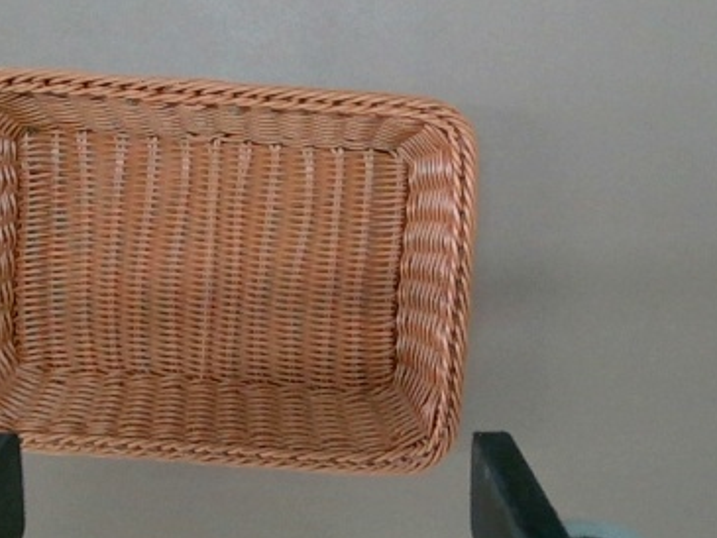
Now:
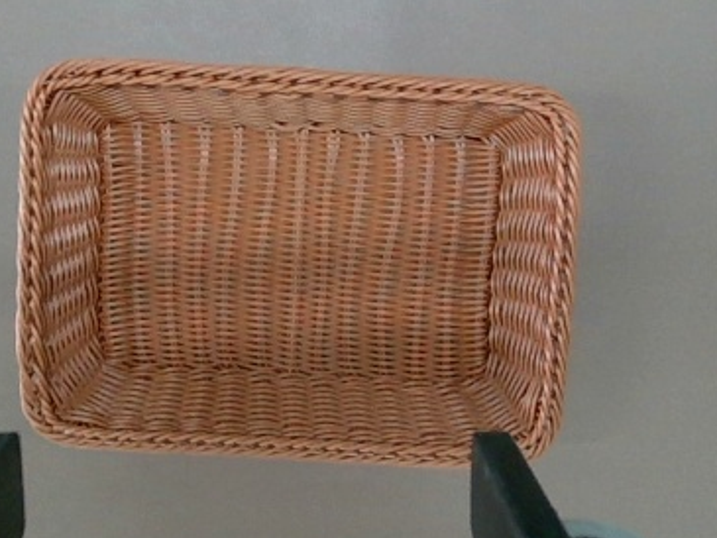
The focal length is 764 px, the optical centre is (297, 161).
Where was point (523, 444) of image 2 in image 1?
[420, 451]
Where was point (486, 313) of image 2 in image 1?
[393, 322]
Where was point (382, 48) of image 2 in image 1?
[294, 62]
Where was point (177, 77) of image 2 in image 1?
[85, 86]
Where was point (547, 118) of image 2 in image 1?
[444, 131]
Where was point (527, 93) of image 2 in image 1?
[424, 106]
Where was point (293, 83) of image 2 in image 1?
[197, 94]
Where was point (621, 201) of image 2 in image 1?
[527, 214]
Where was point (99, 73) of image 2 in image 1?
[10, 81]
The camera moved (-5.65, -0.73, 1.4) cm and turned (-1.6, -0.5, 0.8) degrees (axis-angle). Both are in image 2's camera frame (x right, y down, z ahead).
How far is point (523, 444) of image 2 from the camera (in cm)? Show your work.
Same point in image 1: (420, 451)
Lens distortion: small
With the camera's turn undone = (420, 451) rotated by (1.6, 0.5, -0.8) degrees = (429, 425)
Disparity in x = 429 - 523 = -94 px
Pixels from centre = 429 - 297 = 132 px
Depth = (focal length * move right - pixels from centre * move ahead) / disparity = (764 * (-5.65) - 132 * 1.4) / (-94) = (-4316.6 - 184.8) / (-94) = -4501.4 / (-94) = 47.9 cm
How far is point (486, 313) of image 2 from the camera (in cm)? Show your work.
Same point in image 1: (393, 322)
Lens distortion: small
With the camera's turn undone = (393, 322) rotated by (1.6, 0.5, -0.8) degrees = (401, 299)
Disparity in x = 401 - 486 = -85 px
Pixels from centre = 401 - 297 = 104 px
Depth = (focal length * move right - pixels from centre * move ahead) / disparity = (764 * (-5.65) - 104 * 1.4) / (-85) = (-4316.6 - 145.6) / (-85) = -4462.2 / (-85) = 52.5 cm
